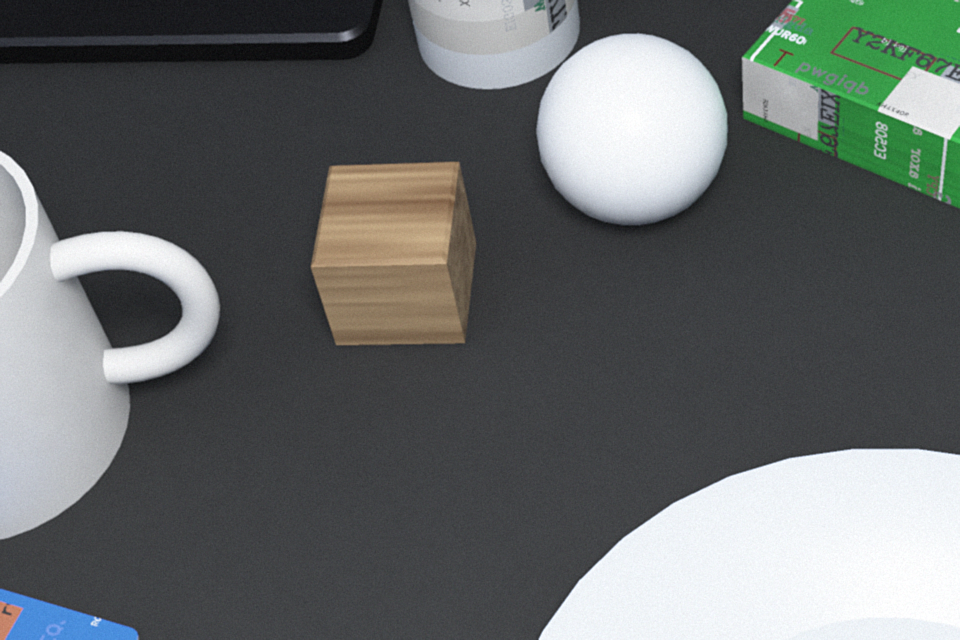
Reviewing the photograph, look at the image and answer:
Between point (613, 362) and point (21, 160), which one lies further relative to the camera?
point (21, 160)

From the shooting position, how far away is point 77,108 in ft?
1.915

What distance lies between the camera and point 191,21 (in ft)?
1.920

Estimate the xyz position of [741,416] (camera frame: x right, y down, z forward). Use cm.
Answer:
(7.1, 2.6, 47.1)

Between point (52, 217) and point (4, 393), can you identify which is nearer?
point (4, 393)

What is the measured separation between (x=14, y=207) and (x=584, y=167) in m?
0.156

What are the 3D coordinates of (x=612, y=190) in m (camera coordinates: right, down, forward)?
(0.037, -0.036, 0.486)

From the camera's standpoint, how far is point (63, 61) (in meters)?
0.596

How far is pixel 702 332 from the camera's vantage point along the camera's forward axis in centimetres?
49.1

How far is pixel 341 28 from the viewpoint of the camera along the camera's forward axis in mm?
573

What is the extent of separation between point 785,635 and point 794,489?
36 millimetres

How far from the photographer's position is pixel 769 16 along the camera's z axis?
0.566 m

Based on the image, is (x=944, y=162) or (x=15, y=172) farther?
(x=944, y=162)

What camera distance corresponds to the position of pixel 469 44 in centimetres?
54.9

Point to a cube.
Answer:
[395, 254]

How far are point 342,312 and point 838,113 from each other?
0.156m

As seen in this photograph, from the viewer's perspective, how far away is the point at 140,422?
1.633 ft

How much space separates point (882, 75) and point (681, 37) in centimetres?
8.2

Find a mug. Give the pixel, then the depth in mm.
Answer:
[72, 352], 460 mm
